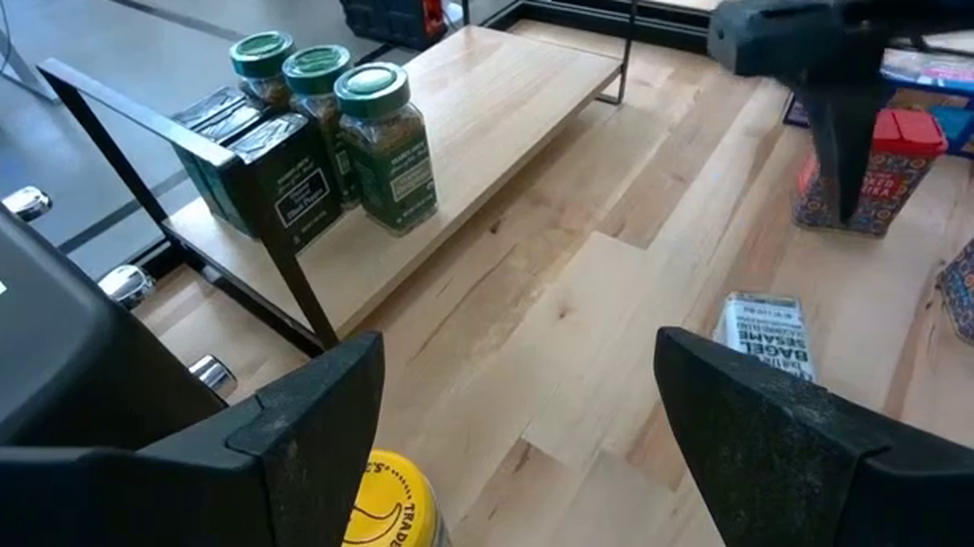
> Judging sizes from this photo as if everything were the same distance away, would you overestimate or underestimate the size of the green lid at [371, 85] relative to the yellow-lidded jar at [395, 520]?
Underestimate.
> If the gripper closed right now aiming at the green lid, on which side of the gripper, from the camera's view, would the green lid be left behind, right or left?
Left.
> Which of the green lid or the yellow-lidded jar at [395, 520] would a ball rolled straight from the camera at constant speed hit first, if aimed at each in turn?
The yellow-lidded jar.
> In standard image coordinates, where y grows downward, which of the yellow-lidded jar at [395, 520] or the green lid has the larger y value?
The yellow-lidded jar.
